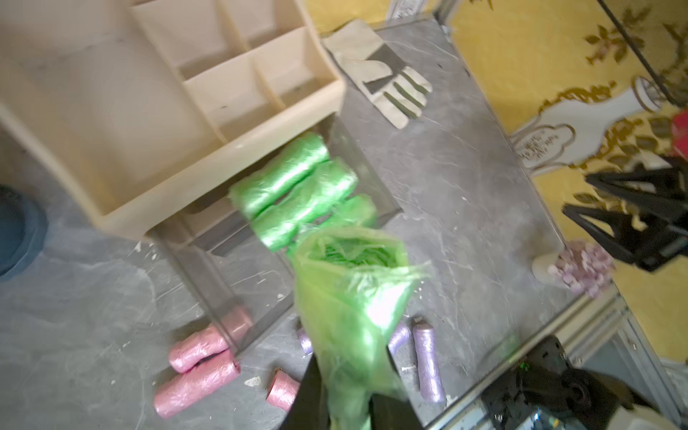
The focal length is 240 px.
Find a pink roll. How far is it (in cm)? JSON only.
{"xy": [213, 373], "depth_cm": 32.2}
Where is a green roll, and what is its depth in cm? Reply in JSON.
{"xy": [256, 191], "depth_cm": 22.9}
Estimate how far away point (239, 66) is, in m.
0.187
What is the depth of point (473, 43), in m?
0.619
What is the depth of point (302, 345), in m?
0.361
